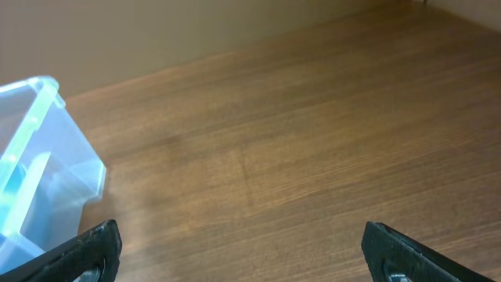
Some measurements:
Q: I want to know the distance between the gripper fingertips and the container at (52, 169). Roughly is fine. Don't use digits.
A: Ten inches.
